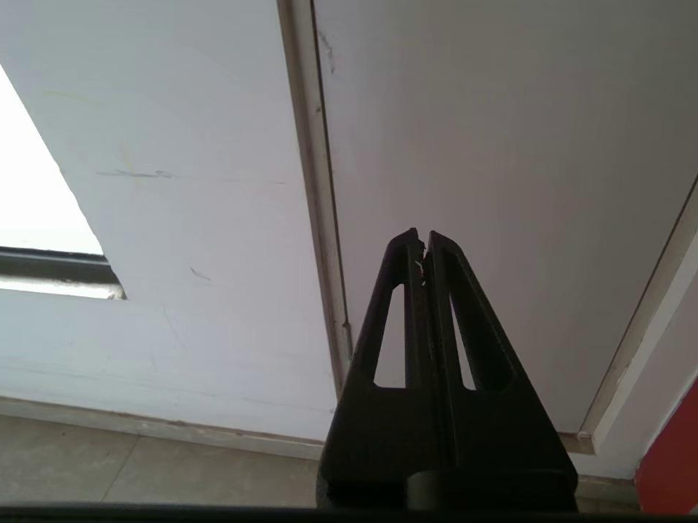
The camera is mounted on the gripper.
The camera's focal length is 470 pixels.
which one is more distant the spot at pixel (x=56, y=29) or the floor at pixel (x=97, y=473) The floor at pixel (x=97, y=473).
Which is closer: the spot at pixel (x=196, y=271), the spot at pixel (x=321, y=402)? The spot at pixel (x=196, y=271).
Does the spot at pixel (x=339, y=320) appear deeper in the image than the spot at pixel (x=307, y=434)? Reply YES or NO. NO.
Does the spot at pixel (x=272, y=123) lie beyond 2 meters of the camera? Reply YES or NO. NO.
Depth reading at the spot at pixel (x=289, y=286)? 0.856 meters.
